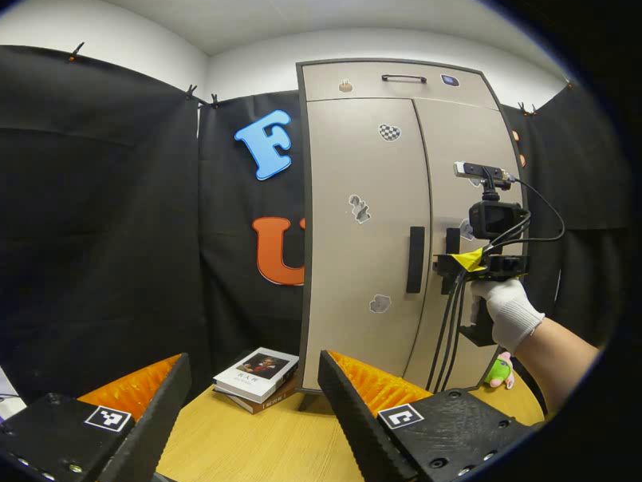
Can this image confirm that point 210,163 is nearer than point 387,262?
No

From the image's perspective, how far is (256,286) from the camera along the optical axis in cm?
105.7

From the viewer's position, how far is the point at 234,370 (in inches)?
27.33

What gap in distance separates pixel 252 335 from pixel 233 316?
0.14 metres

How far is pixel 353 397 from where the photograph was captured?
0.10 meters

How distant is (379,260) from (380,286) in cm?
6.0

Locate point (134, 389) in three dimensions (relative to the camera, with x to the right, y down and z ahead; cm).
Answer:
(-8.2, 8.1, 7.6)

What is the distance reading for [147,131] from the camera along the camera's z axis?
707mm

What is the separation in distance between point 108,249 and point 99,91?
65.1 cm

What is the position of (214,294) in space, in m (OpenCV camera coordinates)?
(-0.475, 0.278, 1.063)

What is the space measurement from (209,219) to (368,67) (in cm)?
91.6

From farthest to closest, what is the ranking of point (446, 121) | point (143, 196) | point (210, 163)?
point (210, 163)
point (143, 196)
point (446, 121)

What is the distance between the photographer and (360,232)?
0.52m

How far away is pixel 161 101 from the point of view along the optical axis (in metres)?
0.74

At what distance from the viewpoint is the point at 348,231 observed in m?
0.52

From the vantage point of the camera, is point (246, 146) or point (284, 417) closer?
point (284, 417)

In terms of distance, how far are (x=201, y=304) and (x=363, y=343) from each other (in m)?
0.78

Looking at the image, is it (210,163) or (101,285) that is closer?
(101,285)

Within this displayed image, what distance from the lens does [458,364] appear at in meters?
0.51

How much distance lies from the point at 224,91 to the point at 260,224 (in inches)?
39.34

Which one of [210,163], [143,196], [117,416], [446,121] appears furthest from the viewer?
[210,163]

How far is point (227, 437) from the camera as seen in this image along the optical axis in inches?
17.41

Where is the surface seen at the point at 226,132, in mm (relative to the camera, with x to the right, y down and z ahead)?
(-414, -583, 1035)
